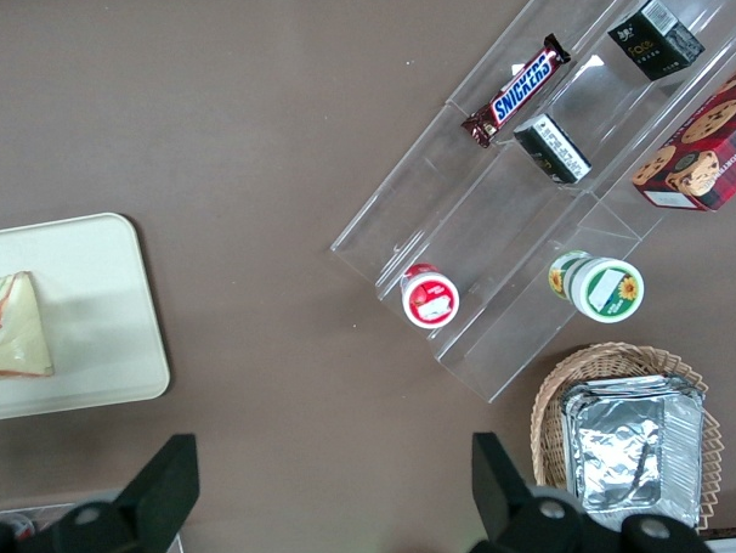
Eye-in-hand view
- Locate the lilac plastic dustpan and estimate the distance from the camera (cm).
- I can't tell, because I don't see any lilac plastic dustpan.
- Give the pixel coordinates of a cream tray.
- (107, 299)
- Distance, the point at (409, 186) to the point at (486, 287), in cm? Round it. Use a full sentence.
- Going straight from the point at (409, 186) to the point at (486, 287) covers 16 centimetres.
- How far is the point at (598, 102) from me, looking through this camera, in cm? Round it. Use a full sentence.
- From the lens, the point at (598, 102) is about 57 centimetres away.
